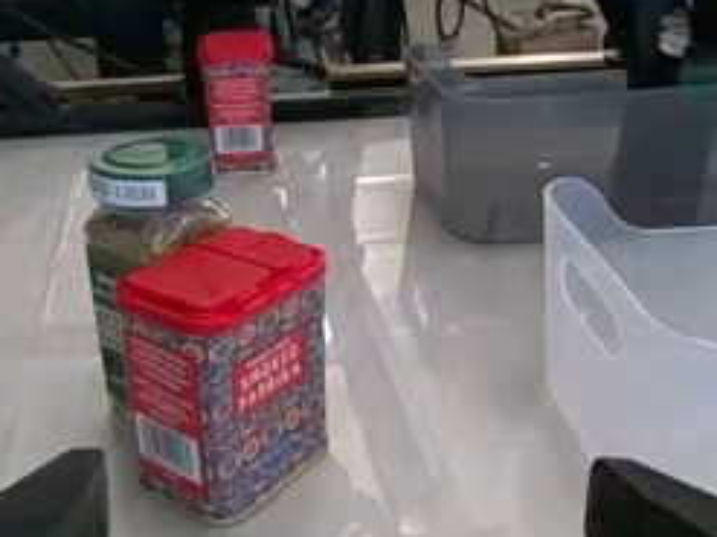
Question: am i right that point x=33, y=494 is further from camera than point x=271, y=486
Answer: no

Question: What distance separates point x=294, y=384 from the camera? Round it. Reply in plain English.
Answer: From the lens, point x=294, y=384 is about 31 centimetres away.

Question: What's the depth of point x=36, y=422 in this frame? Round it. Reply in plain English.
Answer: Relative to the camera, point x=36, y=422 sits at a depth of 35 centimetres.

